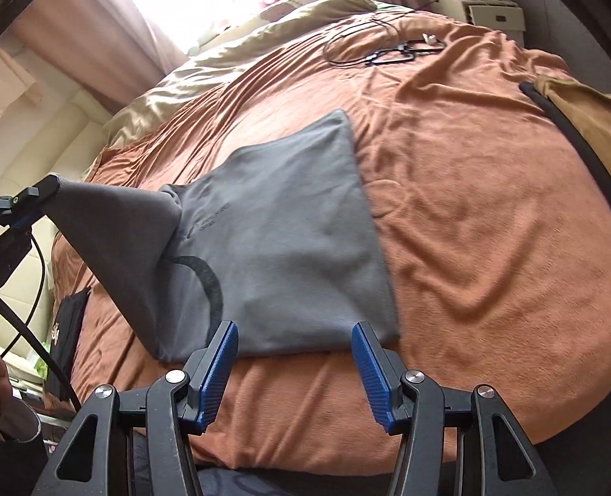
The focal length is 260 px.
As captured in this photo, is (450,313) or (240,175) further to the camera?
(240,175)

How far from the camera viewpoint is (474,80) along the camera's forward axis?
0.931ft

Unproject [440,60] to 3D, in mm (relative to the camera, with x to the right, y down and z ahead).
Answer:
(238, -331, 334)

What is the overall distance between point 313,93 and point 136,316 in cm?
51.1

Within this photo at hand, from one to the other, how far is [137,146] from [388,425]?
117.6 centimetres

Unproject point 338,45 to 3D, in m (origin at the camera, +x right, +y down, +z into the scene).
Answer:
(0.089, -0.519, 0.532)

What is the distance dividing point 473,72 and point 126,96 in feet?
5.941

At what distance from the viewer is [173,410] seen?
0.060 m

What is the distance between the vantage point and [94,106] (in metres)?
1.174

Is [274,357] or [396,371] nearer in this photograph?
[396,371]

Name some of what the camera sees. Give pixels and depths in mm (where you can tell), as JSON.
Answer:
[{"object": "grey garment", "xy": [289, 239]}, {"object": "rust-orange bed cover", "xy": [486, 231], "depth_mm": 197}]

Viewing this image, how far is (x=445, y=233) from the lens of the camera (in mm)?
215

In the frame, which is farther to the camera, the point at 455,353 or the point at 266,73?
the point at 266,73

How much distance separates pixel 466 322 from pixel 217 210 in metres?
0.323

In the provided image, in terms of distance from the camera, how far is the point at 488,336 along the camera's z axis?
0.168m

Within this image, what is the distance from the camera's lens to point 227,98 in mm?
651

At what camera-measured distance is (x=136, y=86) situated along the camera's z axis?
1165 mm

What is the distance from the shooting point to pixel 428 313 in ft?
0.634
